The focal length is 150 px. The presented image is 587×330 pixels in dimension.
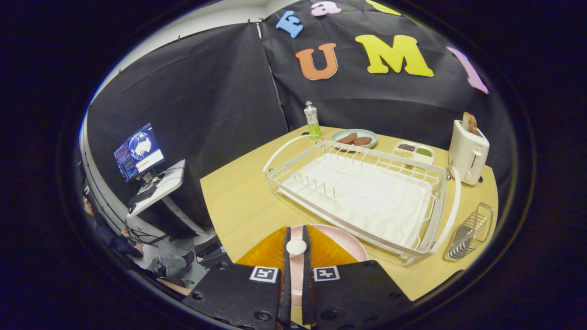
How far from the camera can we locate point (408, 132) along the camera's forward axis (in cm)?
56.5

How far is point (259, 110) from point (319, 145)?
768 mm

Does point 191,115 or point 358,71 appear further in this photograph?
point 191,115

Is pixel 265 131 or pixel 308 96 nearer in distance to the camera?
pixel 308 96

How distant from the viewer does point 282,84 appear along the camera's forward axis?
94.9 cm

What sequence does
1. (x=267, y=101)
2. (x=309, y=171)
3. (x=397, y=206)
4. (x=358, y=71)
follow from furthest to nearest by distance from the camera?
(x=267, y=101), (x=358, y=71), (x=309, y=171), (x=397, y=206)

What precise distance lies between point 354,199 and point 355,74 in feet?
2.377

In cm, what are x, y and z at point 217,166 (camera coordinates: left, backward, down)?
(60.6, -100.2, -2.7)

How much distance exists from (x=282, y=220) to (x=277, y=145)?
1.682ft

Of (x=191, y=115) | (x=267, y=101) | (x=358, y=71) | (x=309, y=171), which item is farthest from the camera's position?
(x=267, y=101)

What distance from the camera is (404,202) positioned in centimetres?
27.2

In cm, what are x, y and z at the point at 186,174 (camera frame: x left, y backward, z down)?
(83.7, -87.6, 4.4)

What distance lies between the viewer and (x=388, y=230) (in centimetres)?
22.4

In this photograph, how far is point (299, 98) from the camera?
0.947m

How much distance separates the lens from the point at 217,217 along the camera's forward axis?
0.341 meters

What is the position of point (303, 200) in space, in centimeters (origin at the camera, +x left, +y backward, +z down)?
(-1.2, -28.1, 6.9)

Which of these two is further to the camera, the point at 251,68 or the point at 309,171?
the point at 251,68

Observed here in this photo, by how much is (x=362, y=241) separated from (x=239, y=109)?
3.573 ft

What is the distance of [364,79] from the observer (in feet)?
1.861

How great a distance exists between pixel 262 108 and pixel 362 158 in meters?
0.872

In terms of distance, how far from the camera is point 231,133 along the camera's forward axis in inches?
38.08

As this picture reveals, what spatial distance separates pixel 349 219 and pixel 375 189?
0.418 feet

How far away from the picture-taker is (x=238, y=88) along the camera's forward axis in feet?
2.732
